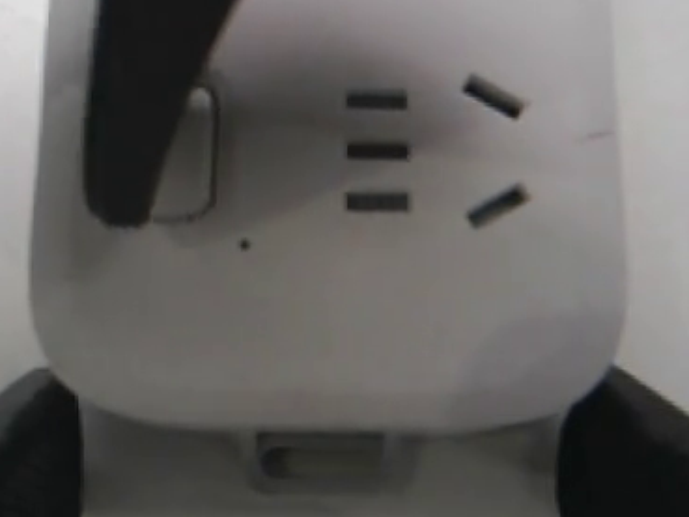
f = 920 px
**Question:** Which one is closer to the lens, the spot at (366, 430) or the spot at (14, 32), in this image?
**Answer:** That's the spot at (366, 430).

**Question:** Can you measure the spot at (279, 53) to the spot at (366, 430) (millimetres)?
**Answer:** The distance is about 44mm.

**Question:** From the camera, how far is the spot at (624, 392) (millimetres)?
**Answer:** Estimated at 108mm.

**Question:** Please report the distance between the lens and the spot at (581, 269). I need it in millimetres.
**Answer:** I'd say 104mm.

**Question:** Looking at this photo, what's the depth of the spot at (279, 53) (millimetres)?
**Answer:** About 107mm from the camera.

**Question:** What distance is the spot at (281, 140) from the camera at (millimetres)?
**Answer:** Somewhere near 104mm.

